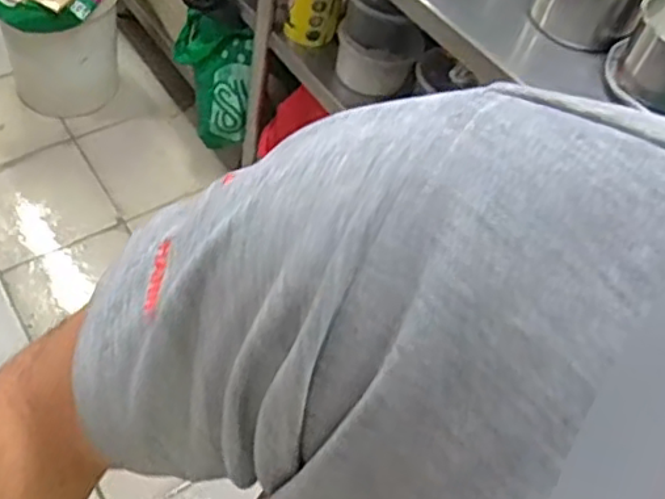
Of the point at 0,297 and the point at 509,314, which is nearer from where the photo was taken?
the point at 509,314

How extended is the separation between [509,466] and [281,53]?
4.106 feet

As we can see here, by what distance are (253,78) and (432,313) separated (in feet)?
4.594

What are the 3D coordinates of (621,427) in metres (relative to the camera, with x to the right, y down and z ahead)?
(0.060, 0.037, 0.168)

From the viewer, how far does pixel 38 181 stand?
5.656 feet

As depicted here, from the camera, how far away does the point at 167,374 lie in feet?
0.795

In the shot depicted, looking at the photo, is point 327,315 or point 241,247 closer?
point 327,315

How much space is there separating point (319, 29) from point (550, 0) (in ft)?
1.673

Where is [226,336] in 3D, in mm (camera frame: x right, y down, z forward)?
(-31, 25, 212)

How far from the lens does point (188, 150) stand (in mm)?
1862

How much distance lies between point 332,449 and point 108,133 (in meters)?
1.711

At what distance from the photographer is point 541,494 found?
17.5cm

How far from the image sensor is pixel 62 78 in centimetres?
171.6

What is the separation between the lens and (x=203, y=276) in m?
0.221

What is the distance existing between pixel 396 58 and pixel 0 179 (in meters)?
1.016

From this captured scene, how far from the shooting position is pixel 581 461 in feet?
0.562

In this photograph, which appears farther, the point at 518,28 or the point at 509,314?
the point at 518,28

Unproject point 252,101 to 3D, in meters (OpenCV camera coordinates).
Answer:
(-0.169, -0.313, 1.537)

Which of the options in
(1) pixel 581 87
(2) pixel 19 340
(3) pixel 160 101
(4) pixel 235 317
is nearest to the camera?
(4) pixel 235 317

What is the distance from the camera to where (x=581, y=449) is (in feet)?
0.560

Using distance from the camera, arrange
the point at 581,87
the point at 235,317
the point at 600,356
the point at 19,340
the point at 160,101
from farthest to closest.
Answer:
1. the point at 160,101
2. the point at 19,340
3. the point at 581,87
4. the point at 235,317
5. the point at 600,356

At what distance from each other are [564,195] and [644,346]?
35 mm

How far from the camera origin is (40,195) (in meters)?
1.728
